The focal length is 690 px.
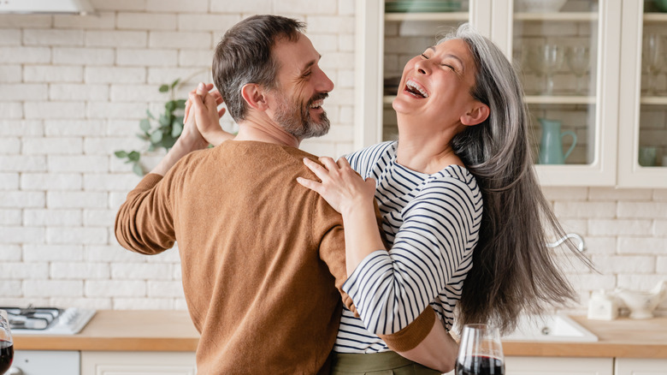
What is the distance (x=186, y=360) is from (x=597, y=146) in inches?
73.5

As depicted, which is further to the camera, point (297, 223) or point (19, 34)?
point (19, 34)

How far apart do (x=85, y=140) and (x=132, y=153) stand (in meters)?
0.24

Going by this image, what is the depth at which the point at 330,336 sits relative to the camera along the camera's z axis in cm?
145

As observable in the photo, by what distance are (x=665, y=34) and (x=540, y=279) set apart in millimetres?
1724

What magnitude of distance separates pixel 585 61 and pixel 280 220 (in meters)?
1.97

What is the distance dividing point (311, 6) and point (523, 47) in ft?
3.18

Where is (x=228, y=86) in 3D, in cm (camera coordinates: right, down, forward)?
(-23, -22, 150)

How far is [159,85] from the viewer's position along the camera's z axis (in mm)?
3145

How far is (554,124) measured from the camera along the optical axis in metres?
2.86

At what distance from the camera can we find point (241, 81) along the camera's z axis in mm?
1462

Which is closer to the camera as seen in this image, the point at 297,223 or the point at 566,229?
the point at 297,223

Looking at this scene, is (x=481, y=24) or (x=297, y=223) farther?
(x=481, y=24)

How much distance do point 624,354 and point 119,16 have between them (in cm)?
256

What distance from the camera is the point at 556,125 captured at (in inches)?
113

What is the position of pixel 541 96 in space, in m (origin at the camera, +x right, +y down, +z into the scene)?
(0.86, -0.38, 2.86)

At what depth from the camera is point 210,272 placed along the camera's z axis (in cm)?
144

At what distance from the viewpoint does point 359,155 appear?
1.83 meters

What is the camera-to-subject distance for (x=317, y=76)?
58.3 inches

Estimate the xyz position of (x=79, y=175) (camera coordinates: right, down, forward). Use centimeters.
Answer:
(-117, -5, 316)

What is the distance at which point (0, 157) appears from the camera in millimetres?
3143
